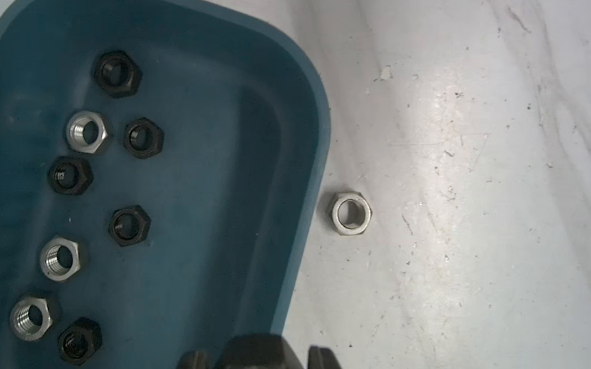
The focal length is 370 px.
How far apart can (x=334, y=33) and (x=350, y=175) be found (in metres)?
0.083

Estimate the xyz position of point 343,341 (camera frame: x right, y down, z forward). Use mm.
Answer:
(28, 89, 243)

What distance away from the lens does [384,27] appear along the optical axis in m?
0.236

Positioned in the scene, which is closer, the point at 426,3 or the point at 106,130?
the point at 106,130

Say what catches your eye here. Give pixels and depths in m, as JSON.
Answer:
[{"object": "desktop", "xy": [477, 108], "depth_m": 0.248}, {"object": "silver nut", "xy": [348, 213], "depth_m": 0.239}, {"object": "storage box", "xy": [315, 119], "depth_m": 0.176}]

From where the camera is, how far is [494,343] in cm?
25.8

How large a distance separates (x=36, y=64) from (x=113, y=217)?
0.087 m

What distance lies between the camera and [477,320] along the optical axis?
256mm

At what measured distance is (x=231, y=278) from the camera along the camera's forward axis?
0.227 m

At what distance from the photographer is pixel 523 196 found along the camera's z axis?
0.841 feet

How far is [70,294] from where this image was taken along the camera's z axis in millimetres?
213

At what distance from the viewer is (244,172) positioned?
0.225 metres

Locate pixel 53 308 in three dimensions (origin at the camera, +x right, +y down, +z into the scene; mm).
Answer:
(-142, 68, 206)

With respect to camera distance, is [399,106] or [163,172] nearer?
[163,172]

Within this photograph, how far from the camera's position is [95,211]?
21.2cm

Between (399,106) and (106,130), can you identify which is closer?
(106,130)

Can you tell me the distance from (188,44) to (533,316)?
26.3 centimetres

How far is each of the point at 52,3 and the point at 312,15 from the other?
0.145 metres
